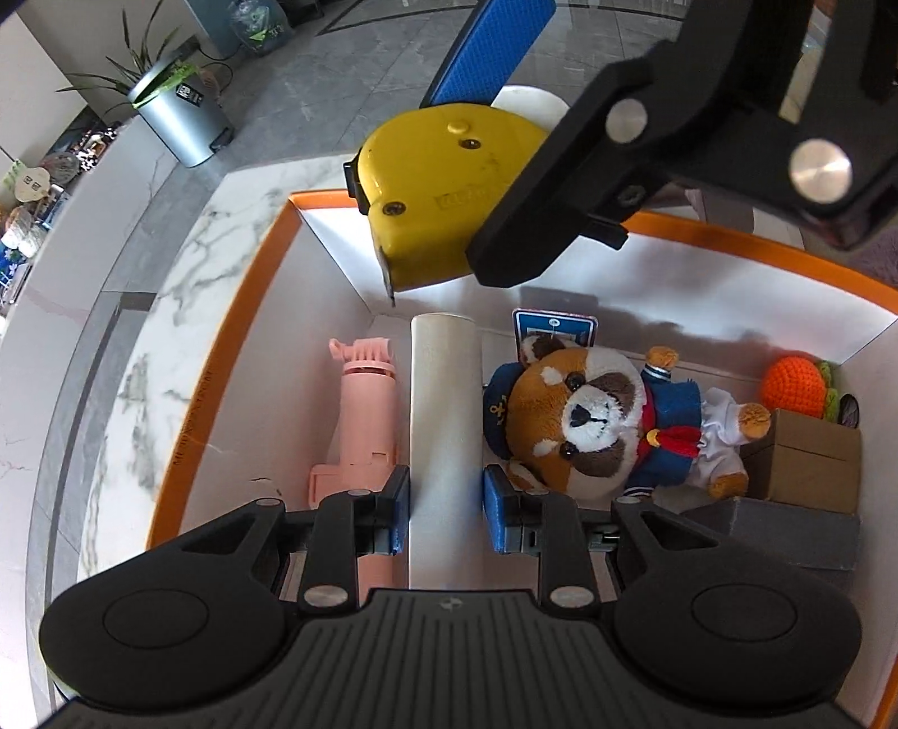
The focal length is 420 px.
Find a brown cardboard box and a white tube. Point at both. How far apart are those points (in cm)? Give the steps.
Brown cardboard box: at (806, 461), depth ≈ 12.1 cm
White tube: at (447, 527), depth ≈ 13.1 cm
Difference in the image plane ≈ 14.5 cm
Depth difference = 13.1 - 12.1 = 1.0 cm
Distance = √(difference in the image plane² + depth difference²) = √(14.5² + 1.0²) = 14.5 cm
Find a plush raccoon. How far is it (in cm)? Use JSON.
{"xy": [578, 424], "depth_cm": 16.4}
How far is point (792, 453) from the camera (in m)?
0.125
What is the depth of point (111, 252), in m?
1.104
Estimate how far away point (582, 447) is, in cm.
16.3
